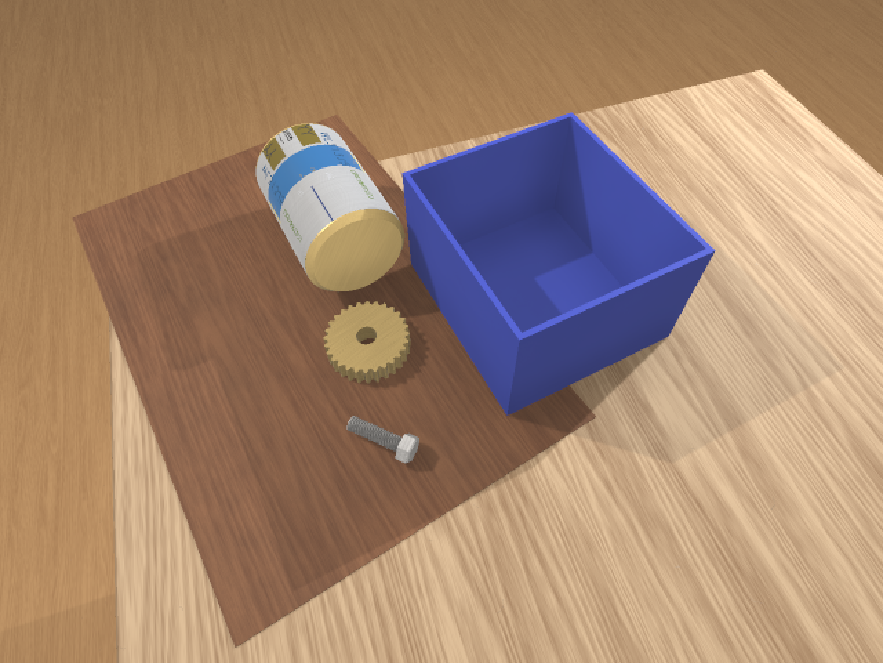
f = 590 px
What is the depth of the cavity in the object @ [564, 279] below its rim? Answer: 3 inches
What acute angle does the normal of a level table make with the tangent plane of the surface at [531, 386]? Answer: 0 deg
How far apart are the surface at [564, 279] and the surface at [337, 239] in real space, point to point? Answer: 7 inches
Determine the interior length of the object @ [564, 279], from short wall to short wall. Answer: 5 inches
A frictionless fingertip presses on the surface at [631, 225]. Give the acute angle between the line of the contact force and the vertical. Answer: 90 deg
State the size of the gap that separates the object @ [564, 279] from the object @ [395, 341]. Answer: 1 inch
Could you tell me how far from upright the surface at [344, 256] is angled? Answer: 0 deg
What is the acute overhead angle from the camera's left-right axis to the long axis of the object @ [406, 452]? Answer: 26 deg
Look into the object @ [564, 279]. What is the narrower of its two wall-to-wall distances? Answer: 5 inches
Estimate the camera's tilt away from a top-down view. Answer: 34 deg
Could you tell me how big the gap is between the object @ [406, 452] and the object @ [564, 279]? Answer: 2 inches
